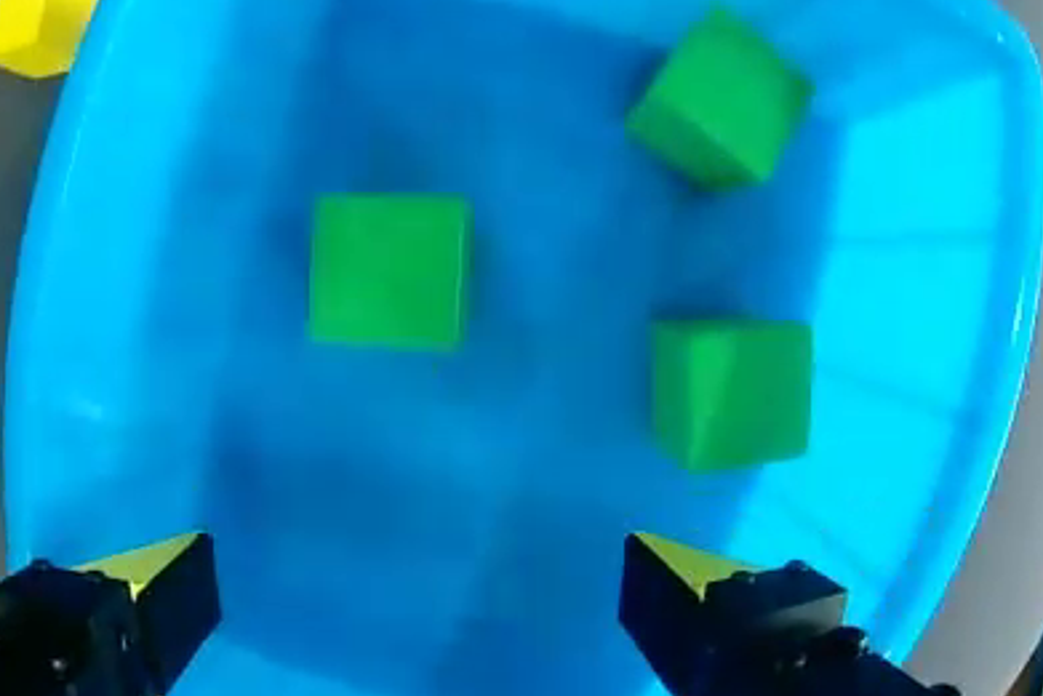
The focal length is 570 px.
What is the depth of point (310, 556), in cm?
14.9
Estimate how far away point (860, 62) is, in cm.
8.5
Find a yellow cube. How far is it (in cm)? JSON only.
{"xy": [44, 4], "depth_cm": 11.6}
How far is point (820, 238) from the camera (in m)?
0.121
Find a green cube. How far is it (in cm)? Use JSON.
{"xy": [388, 268], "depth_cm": 10.4}
